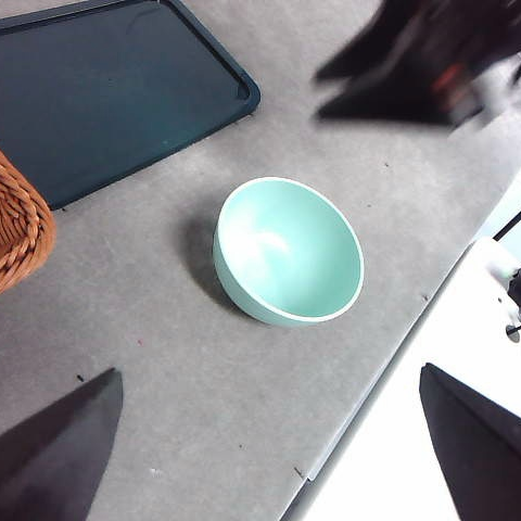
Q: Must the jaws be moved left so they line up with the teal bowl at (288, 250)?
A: No.
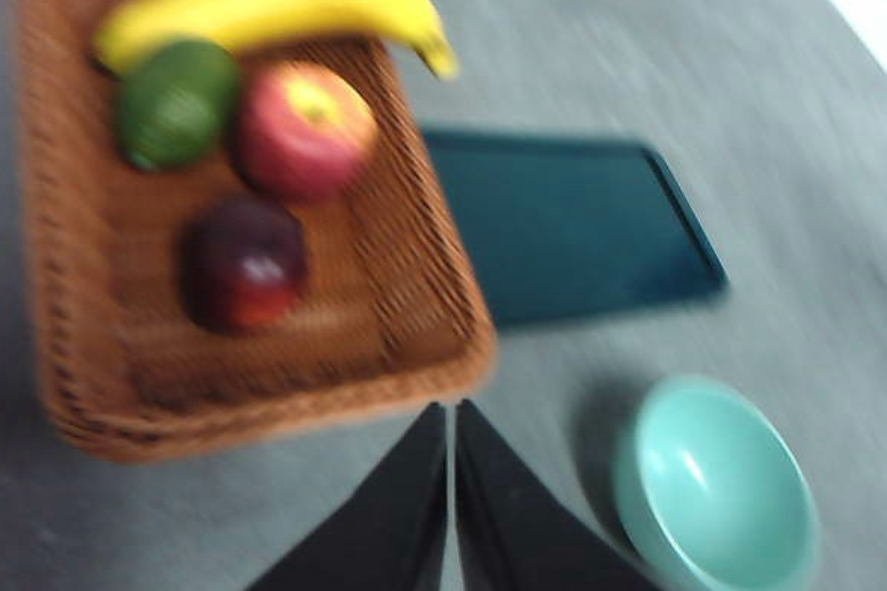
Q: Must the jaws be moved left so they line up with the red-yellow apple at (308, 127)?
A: Yes.
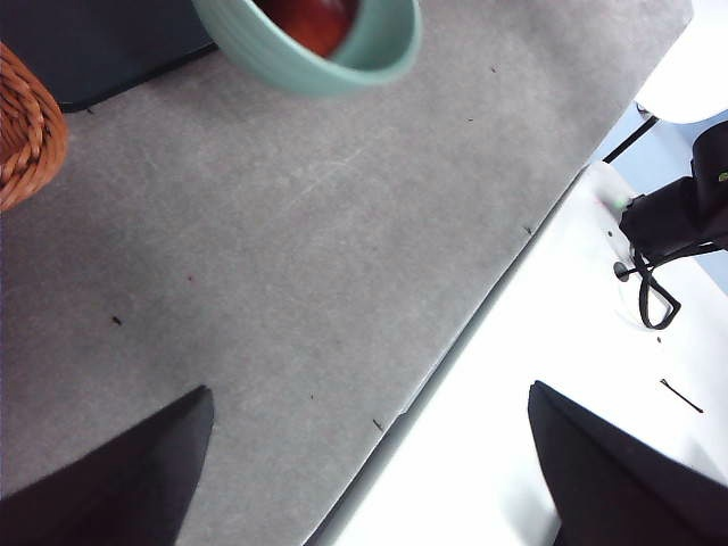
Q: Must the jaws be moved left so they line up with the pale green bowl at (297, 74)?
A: Yes.
